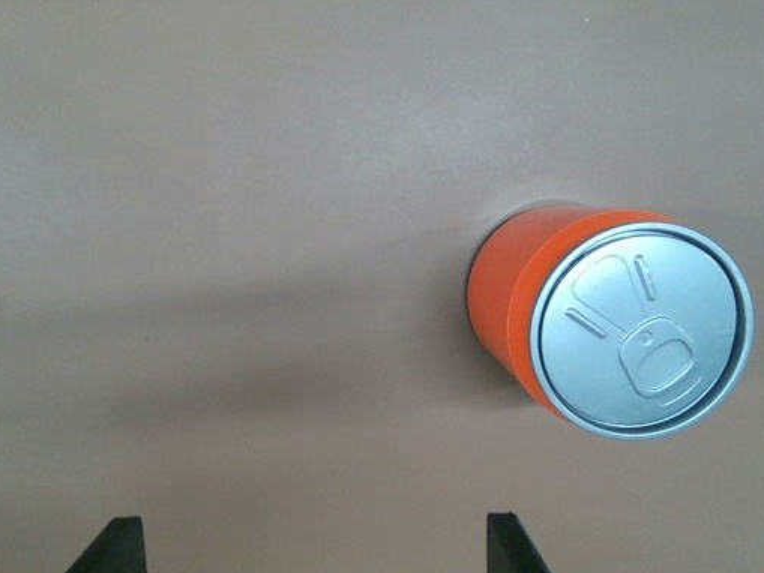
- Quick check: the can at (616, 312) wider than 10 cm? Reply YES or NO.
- YES.
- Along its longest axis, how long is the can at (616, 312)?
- Approximately 24.3 cm.
